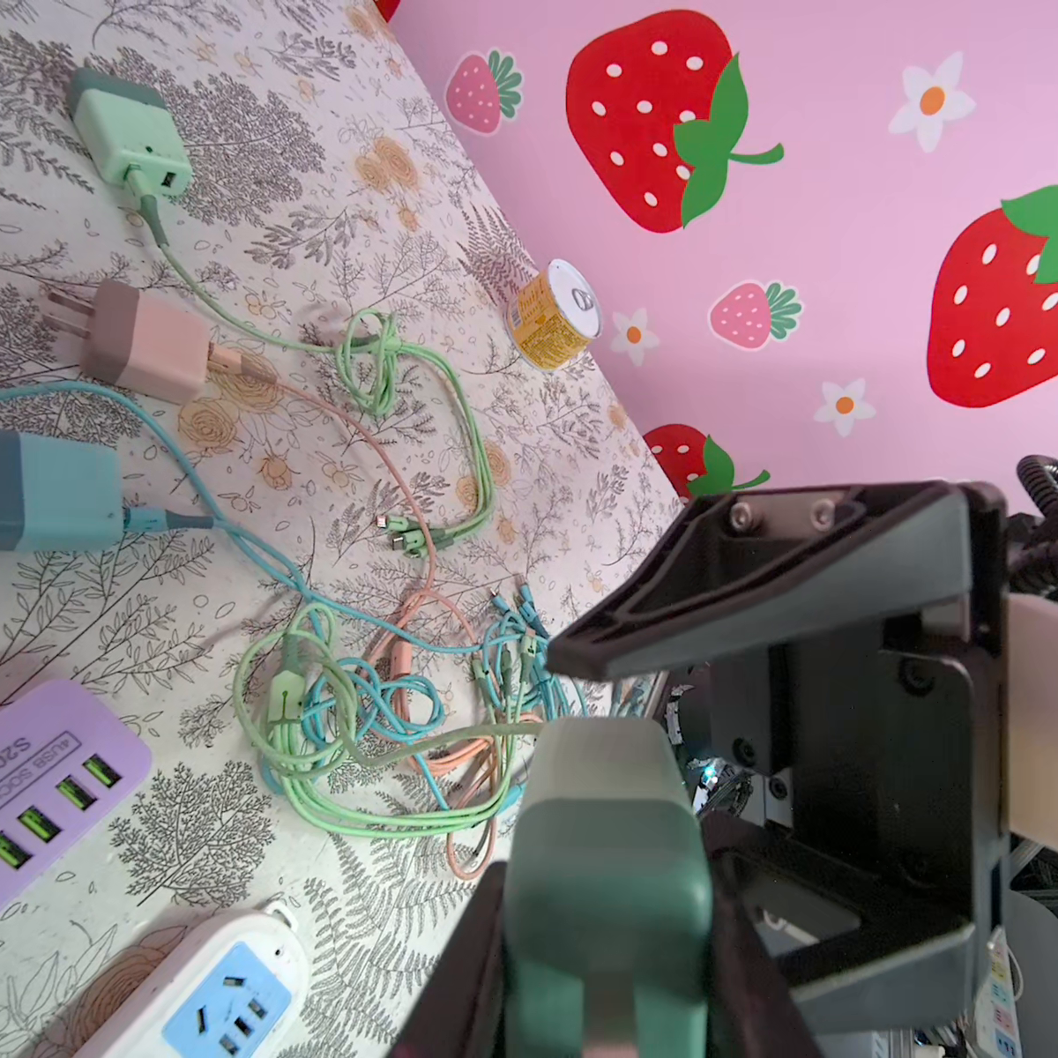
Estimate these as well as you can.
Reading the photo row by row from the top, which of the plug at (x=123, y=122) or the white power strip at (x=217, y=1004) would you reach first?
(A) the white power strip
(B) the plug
B
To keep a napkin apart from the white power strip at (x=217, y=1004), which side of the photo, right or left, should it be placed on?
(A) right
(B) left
A
